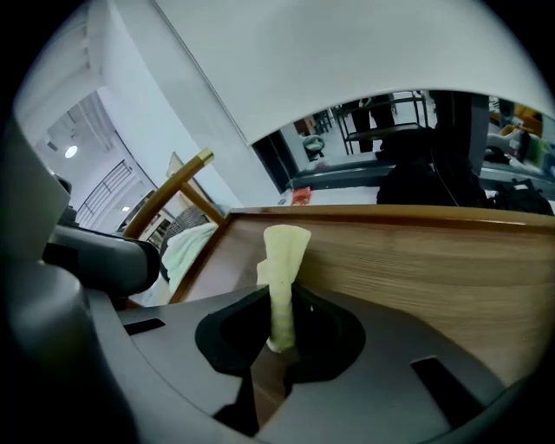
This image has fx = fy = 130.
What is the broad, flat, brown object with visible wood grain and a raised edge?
It is a wooden surface with a raised rim, resembling a tabletop or a large tray.

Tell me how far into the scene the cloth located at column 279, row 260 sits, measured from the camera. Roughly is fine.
10 cm

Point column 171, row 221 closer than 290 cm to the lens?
yes

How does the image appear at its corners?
The corners are dark, as the wide-angle view fades to black around its curved edge.

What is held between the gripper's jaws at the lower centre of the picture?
It is a folded or bunched piece of pale yellow, cloth-like material.

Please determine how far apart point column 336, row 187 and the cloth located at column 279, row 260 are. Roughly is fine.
62 cm

